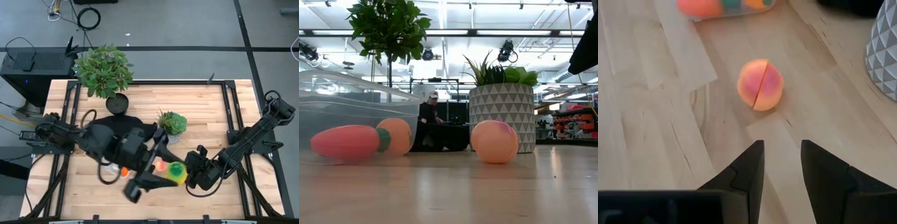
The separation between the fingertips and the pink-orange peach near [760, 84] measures 0.11 m.
